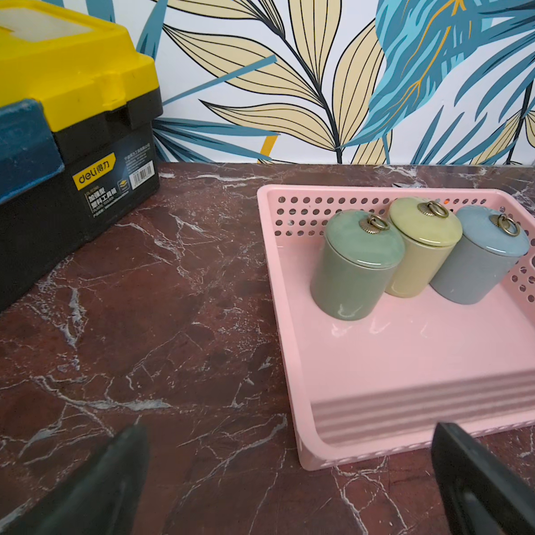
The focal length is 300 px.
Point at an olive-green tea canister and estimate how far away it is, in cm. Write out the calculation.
Position in the image: (362, 253)
Edges: (343, 319), (372, 214)
Apparent size = √((372 − 343)² + (319 − 214)²) = 109 px
Real size ≈ 10.8 cm
Depth = focal length × real size / apparent size = 300 × 10.8 / 109 = 29.7 cm
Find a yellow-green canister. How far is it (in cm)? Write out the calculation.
Position in the image: (428, 227)
Edges: (423, 289), (425, 199)
Apparent size = √((425 − 423)² + (289 − 199)²) = 90 px
Real size ≈ 9.7 cm
Depth = focal length × real size / apparent size = 300 × 9.7 / 90 = 32.3 cm
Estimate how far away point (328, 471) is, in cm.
23.7
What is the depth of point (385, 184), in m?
0.54
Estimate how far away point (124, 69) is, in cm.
29.9
